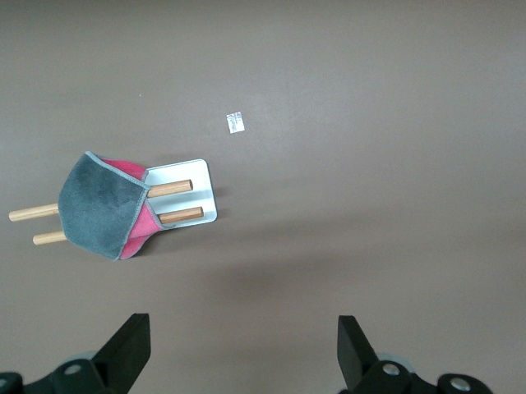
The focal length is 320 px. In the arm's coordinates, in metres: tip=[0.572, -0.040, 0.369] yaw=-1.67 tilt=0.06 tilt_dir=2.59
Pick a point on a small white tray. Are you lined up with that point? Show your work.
Small white tray: pixel (194, 170)
Where the gripper would land: (265, 205)
Offset right in the image ≈ -0.117 m
Offset up in the image ≈ 0.061 m
Image right, in the arm's axes = (cos(yaw), sin(yaw)) = (cos(-1.67), sin(-1.67)) = (-0.099, -0.995)
Image up, in the arm's axes = (-sin(yaw), cos(yaw)) = (0.995, -0.099)
Move = offset right * image right + offset up * image up = -0.117 * (-0.099, -0.995) + 0.061 * (0.995, -0.099) = (0.072, 0.110) m
New position = tip + move = (0.572, -0.040) + (0.072, 0.110) = (0.644, 0.070) m
Distance to move = sqrt(0.072^2 + 0.110^2) = 0.131 m
Lined up (within 0.02 m)? 0.131 >= 0.02, so no
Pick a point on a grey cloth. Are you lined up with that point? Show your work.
Grey cloth: pixel (101, 200)
Where the gripper would land: (265, 205)
Offset right in the image ≈ -0.208 m
Offset up in the image ≈ 0.030 m
Image right, in the arm's axes = (cos(yaw), sin(yaw)) = (cos(-1.67), sin(-1.67)) = (-0.099, -0.995)
Image up, in the arm's axes = (-sin(yaw), cos(yaw)) = (0.995, -0.099)
Move = offset right * image right + offset up * image up = -0.208 * (-0.099, -0.995) + 0.030 * (0.995, -0.099) = (0.050, 0.204) m
New position = tip + move = (0.572, -0.040) + (0.050, 0.204) = (0.622, 0.164) m
Distance to move = sqrt(0.050^2 + 0.204^2) = 0.210 m
Lined up (within 0.02 m)? 0.210 >= 0.02, so no
